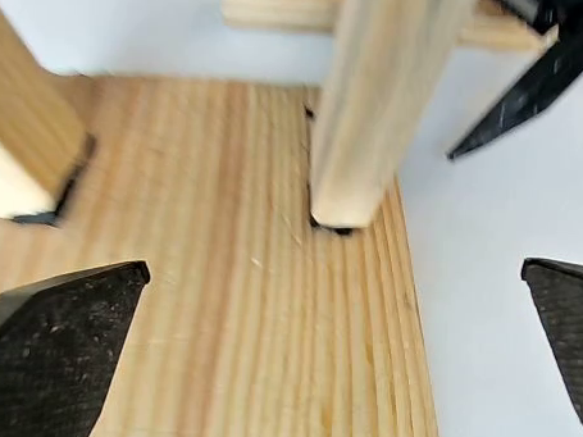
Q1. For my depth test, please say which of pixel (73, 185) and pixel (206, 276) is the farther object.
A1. Pixel (73, 185).

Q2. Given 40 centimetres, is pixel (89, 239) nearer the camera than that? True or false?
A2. True.

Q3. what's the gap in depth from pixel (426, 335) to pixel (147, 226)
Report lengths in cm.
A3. 2.8 centimetres.

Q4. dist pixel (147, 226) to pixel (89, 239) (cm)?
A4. 2.3 centimetres.

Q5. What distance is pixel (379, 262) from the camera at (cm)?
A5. 16.1 centimetres.

